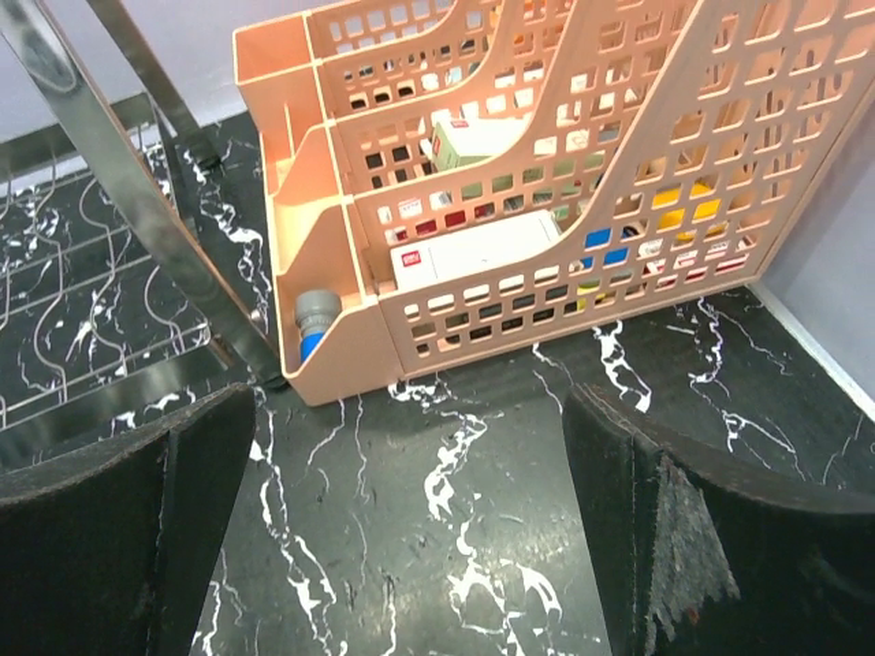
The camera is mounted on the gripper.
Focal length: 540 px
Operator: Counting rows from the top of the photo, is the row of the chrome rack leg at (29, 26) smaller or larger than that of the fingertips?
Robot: smaller
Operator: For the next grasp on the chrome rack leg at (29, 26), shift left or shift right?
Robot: left
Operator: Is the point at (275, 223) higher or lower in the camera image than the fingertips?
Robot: higher
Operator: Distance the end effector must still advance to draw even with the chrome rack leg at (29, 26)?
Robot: approx. 5.6 inches
